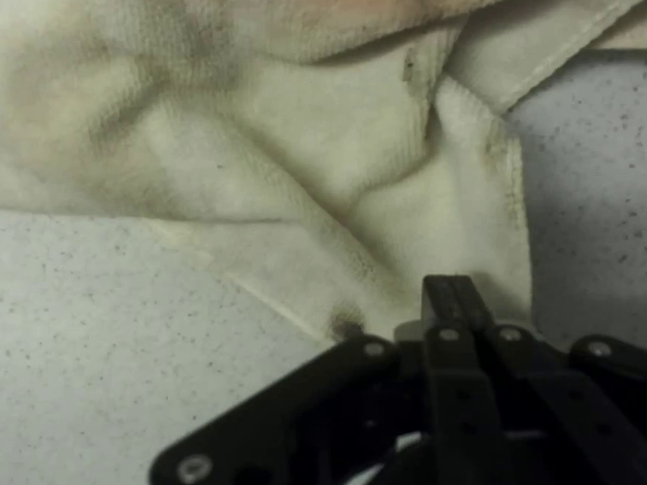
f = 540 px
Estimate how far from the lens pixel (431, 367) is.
109 millimeters.
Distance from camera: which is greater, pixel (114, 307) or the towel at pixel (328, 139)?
Pixel (114, 307).
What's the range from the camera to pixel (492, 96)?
179 millimeters.
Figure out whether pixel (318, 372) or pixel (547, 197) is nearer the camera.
Pixel (318, 372).
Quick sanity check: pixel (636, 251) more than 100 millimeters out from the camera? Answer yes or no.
Yes.
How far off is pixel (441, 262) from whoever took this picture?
186 millimeters.
